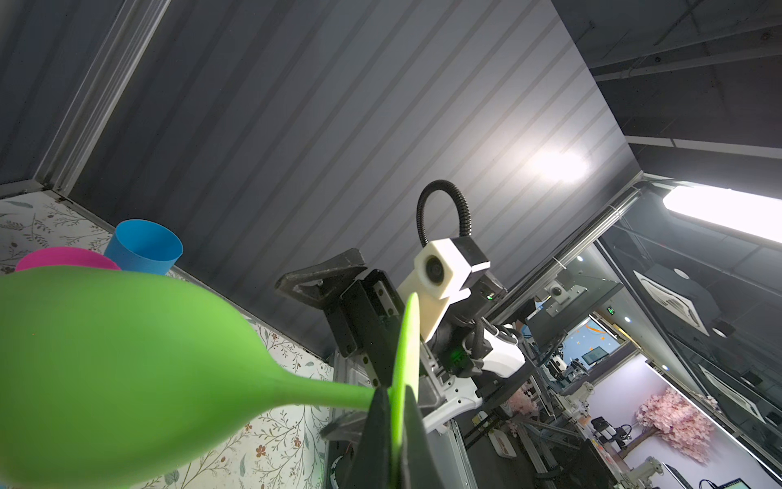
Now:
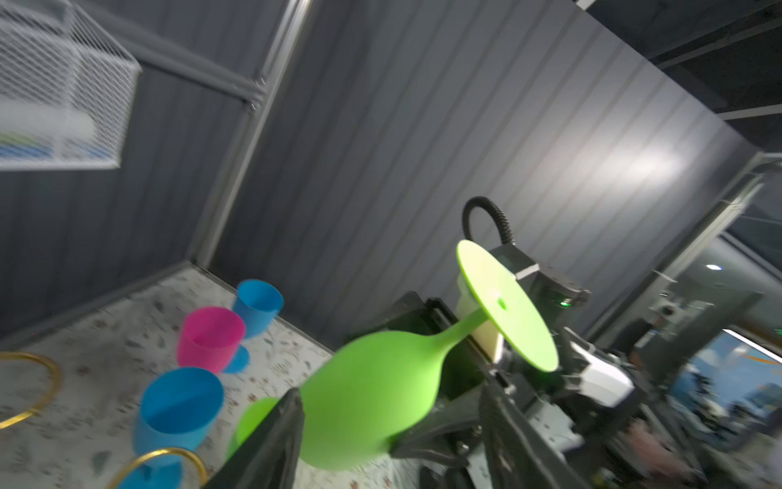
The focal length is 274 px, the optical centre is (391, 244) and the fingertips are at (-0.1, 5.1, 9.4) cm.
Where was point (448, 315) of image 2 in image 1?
[390, 289]
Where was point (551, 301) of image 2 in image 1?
[479, 293]
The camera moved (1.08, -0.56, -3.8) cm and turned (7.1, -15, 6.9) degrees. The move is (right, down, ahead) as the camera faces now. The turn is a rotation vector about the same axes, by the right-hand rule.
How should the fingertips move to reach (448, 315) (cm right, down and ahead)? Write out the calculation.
Match in image 1: (390, 289)
Lens distortion: small
With the camera's turn undone = (390, 289) rotated by (-7.1, 15, -6.9) degrees = (472, 323)
Shift in x = 472 - 448 = 24 px
Pixels from centre = 472 - 391 = 81 px
Depth = (focal length * move right - pixels from centre * move ahead) / shift = (274 * 1.08 - 81 * (-3.8)) / 24 = (295.92 - (-307.8)) / 24 = 603.72 / 24 = 25.2 cm
Right of the camera ~ 5.2 cm
Down from the camera ~ 6.0 cm
From the fingertips = (right, down, depth) - fingertips = (5.2, 6.0, 25.2) - (-0.1, 5.1, 9.4) = (5.3, 0.9, 15.8) cm
If I closed now, would that point be between the fingertips? no
